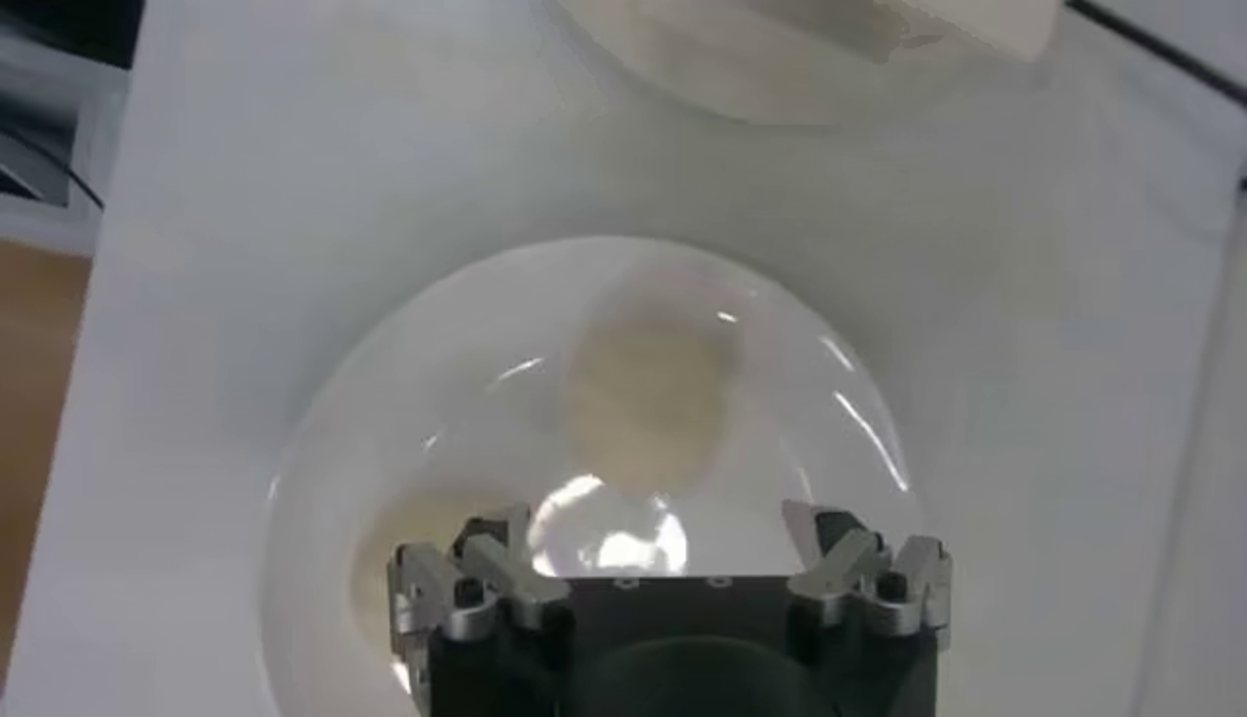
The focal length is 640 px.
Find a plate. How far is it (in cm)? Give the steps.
Position in the image: (577, 338)
Endpoints: (266, 550), (846, 345)
Apparent size = √((846 − 266)² + (550 − 345)²) = 615 px
Physical size ≈ 27.8 cm
Distance from the camera = focal length × physical size / apparent size = 640 × 27.8 / 615 = 28.9 cm
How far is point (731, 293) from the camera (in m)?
0.304
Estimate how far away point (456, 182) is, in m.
0.299
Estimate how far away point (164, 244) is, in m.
0.277
